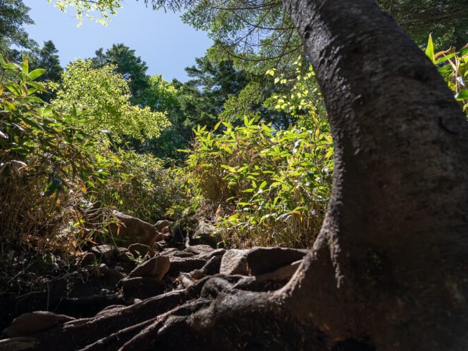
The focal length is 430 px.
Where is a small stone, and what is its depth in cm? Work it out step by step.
Position in the image: (271, 258)
Opposite edges: (248, 262), (307, 252)
Span in the image = √((307 − 248)² + (262 − 252)²) = 60 px
Physical span ≈ 32.0 cm
Distance from the camera = focal length × physical span / span in the image = 430 × 32.0 / 60 = 229.3 cm
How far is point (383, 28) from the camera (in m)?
1.77
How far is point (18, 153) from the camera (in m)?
2.62
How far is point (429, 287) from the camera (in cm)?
158.0
